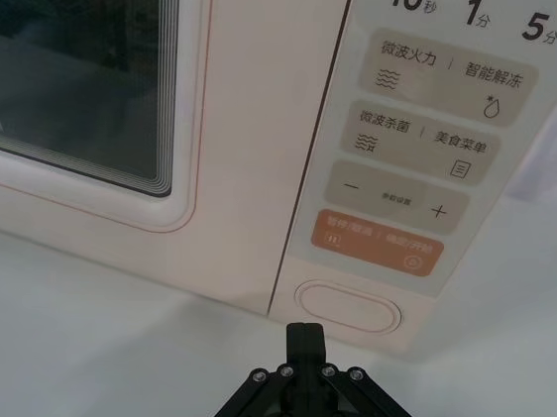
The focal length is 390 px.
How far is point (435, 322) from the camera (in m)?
0.272
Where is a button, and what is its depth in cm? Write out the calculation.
Location: (332, 302)
Edges: (295, 291), (400, 323)
Size in the image = sqrt((400 - 295)**2 + (323 - 291)**2) = 110 px
Physical size ~ 5.8 cm
Distance = focal length * physical size / size in the image = 390 * 5.8 / 110 = 20.6 cm
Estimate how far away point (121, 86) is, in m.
0.176
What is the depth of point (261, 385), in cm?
13.4
